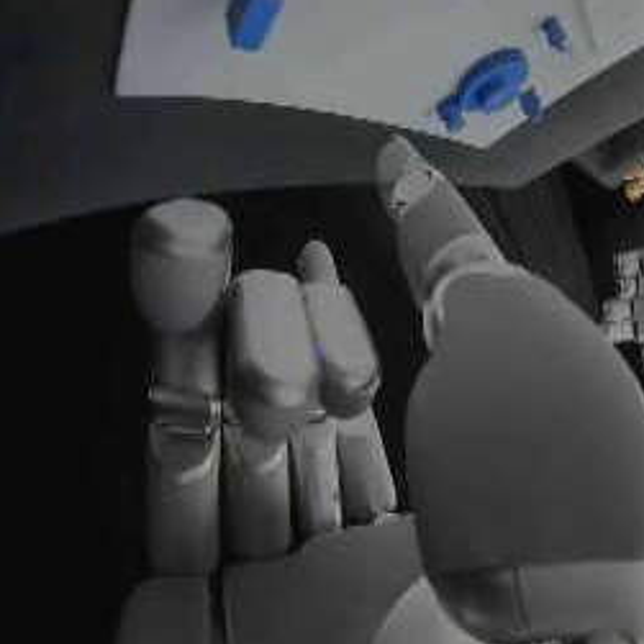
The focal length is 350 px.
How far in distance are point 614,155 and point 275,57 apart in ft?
5.06

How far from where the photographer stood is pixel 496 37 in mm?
179

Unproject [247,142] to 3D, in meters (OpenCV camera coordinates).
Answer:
(-0.054, -0.098, 0.228)

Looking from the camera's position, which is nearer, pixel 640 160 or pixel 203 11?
pixel 203 11

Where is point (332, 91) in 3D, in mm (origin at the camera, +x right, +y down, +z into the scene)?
(3, -114, 198)

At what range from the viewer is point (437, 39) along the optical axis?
17.3cm

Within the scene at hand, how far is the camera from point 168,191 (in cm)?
23.9

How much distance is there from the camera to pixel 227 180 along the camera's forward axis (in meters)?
0.26

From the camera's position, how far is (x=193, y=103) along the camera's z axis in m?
0.17

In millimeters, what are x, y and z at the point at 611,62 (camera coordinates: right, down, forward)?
(280, -217, 227)

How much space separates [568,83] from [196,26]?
342mm

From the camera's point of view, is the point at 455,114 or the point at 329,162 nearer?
the point at 455,114

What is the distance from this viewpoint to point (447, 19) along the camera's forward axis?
158mm

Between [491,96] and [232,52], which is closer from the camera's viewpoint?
[232,52]

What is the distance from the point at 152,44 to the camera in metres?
0.12

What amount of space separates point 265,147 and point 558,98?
32.8cm

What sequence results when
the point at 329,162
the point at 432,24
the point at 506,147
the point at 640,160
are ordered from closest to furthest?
the point at 432,24 < the point at 329,162 < the point at 506,147 < the point at 640,160

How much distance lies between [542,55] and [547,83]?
64mm

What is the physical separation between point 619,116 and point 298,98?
591 mm

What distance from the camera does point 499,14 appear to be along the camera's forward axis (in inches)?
6.21

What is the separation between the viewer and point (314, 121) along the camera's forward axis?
0.23m

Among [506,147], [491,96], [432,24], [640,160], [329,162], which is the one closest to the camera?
[432,24]

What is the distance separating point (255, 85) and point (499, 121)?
27.7 centimetres
